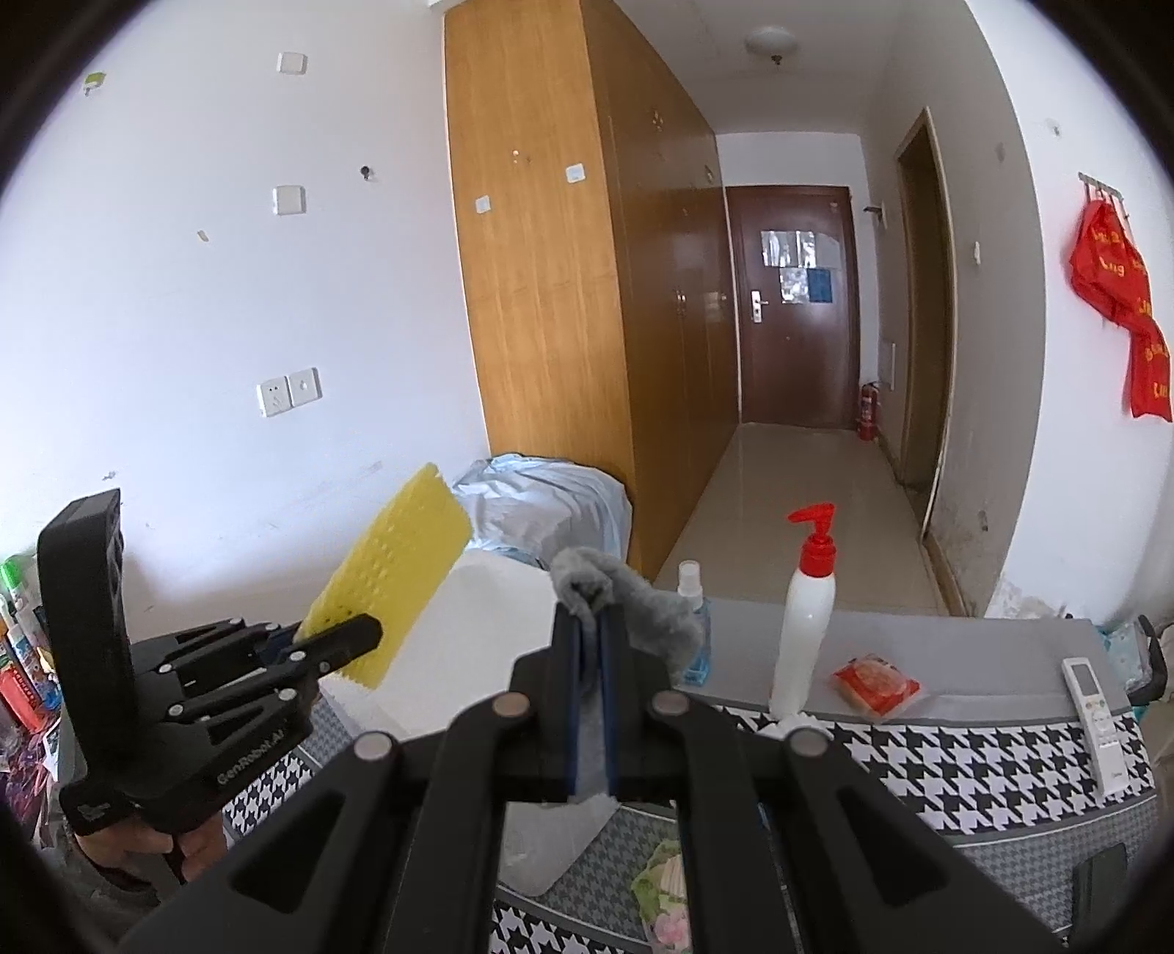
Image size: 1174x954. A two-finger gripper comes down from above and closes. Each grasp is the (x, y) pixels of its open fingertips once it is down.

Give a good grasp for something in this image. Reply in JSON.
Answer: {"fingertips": [[853, 658], [911, 712]]}

